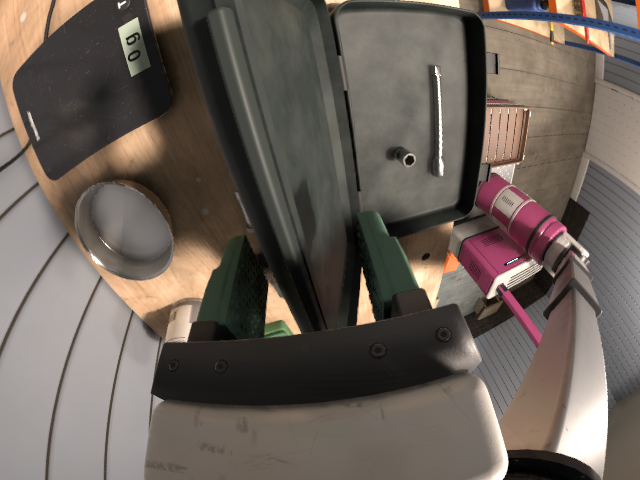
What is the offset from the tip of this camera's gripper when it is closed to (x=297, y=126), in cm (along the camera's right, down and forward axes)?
(-0.7, -7.3, 0.6)

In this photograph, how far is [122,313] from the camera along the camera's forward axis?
1.134 ft

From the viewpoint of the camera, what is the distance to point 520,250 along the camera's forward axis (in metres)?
1.036

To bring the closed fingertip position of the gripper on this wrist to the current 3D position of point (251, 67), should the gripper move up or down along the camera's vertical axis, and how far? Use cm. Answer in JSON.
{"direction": "up", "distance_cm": 4.7}

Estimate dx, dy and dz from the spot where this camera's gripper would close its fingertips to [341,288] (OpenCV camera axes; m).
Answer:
(0.030, 0.047, 0.140)

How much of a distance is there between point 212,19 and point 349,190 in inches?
9.83

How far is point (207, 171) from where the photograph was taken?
0.873 ft

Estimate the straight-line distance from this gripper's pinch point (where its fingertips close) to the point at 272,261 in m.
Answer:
0.034

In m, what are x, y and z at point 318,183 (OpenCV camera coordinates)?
(-0.001, -0.042, 0.182)

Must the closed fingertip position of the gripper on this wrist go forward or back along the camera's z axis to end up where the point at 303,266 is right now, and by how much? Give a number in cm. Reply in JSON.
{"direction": "back", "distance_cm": 4.2}

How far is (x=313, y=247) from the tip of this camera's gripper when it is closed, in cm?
3.5

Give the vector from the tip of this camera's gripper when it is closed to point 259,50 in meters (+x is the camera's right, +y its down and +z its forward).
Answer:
(-0.020, -0.089, -0.045)

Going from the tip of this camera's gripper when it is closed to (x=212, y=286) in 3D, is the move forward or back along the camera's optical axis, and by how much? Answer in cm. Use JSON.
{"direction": "back", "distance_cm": 3.6}

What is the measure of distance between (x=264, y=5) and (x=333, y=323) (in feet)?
0.799

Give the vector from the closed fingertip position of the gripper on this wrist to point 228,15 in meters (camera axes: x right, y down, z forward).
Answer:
(-0.014, -0.056, -0.093)

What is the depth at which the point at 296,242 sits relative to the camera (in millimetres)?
83

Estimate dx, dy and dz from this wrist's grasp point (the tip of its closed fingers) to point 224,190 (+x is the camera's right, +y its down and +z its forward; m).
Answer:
(-0.109, -0.066, 0.155)

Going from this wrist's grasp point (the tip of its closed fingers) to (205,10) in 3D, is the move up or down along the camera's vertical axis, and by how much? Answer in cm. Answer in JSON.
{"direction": "up", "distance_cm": 6.4}

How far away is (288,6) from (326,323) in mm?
197

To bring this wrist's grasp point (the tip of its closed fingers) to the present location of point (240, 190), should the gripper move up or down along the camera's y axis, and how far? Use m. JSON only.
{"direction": "up", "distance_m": 0.023}
